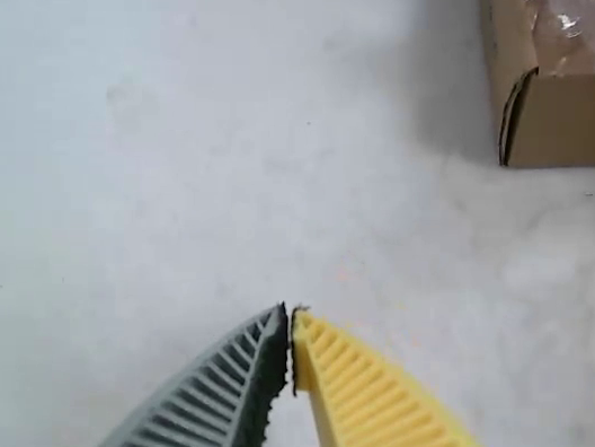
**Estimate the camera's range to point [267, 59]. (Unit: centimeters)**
Roughly 27.4 centimeters from the viewpoint.

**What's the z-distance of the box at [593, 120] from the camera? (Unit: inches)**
It's 7.0 inches away.

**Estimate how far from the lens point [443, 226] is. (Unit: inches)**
That's 8.0 inches.

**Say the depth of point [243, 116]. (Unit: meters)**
0.256 meters from the camera.

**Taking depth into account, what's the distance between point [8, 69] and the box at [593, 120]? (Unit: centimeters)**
About 31.8 centimeters apart.

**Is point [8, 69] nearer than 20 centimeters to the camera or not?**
nope

